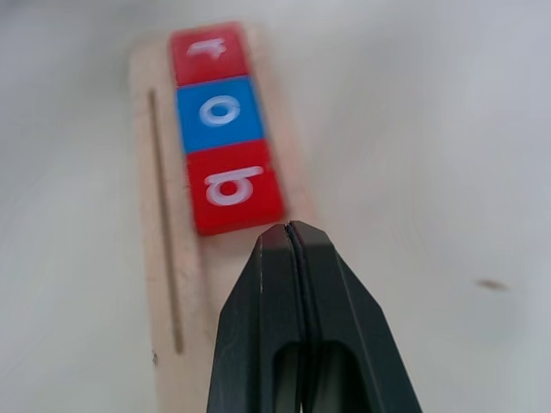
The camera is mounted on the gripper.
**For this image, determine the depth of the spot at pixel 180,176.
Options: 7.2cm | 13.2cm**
13.2cm

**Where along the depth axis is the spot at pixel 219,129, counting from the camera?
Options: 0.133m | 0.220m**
0.133m

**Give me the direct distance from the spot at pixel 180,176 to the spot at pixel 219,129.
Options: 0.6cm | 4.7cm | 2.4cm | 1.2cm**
2.4cm

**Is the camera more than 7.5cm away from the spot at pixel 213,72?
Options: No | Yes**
Yes

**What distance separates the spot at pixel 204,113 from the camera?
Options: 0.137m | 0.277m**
0.137m

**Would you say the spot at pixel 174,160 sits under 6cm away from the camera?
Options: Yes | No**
No

